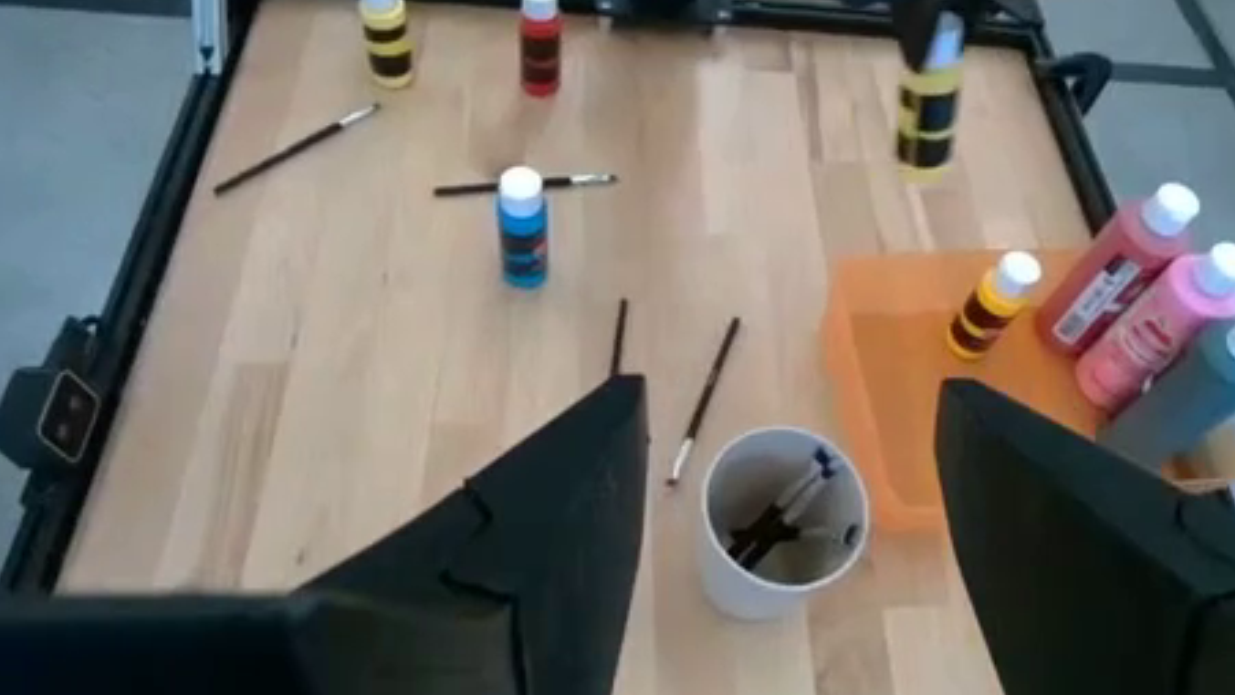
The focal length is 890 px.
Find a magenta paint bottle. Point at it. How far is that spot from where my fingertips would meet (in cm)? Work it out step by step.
Where the fingertips would meet: at (804, 415), depth ≈ 10.9 cm
Magenta paint bottle: at (1195, 296), depth ≈ 55.2 cm
Forward = object depth - fingertip depth = 55.2 - 10.9 = 44.3 cm
Right of the fingertips ≈ 28.7 cm
Down from the fingertips ≈ 0.2 cm
Straight-line distance = √(forward² + right² + down²) = √(44.3² + 28.7² + 0.2²) = 52.8 cm
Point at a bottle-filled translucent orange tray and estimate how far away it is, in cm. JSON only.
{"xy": [896, 294], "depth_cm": 66.4}
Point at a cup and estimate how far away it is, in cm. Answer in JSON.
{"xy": [762, 463], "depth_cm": 48.6}
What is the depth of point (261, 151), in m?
0.68
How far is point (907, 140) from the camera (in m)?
0.52
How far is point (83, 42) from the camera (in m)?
1.76
